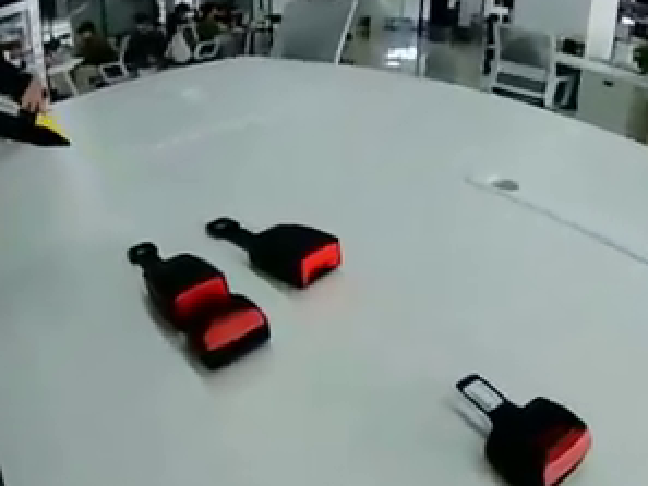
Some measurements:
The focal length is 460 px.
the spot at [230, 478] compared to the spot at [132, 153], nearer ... the spot at [230, 478]
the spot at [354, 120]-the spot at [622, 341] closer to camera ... the spot at [622, 341]
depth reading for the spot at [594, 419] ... 24.7 cm
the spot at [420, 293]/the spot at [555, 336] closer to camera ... the spot at [555, 336]
